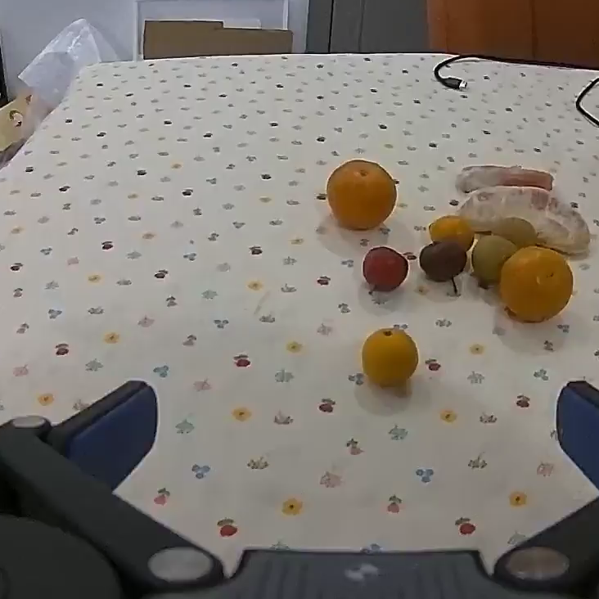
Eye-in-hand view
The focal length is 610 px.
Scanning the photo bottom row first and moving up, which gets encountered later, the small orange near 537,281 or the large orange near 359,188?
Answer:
the large orange
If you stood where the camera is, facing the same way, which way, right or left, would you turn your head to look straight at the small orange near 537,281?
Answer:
right
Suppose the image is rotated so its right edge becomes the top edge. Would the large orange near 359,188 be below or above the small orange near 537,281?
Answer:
below
